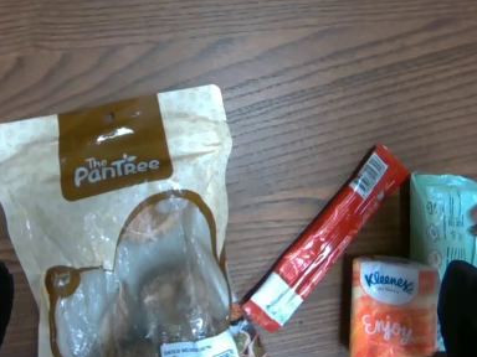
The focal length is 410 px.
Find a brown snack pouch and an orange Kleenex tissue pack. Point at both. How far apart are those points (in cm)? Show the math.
Brown snack pouch: at (112, 191), depth ≈ 25.1 cm
Orange Kleenex tissue pack: at (396, 283), depth ≈ 26.8 cm
Gap across the image ≈ 19.6 cm
Depth gap = 26.8 - 25.1 = 1.7 cm
Distance = √(gap across the image² + depth gap²) = √(19.6² + 1.7²) = 19.7 cm
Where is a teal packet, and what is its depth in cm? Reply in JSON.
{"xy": [446, 195], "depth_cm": 29.9}
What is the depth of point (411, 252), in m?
0.30
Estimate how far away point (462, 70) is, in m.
0.33
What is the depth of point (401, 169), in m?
0.30
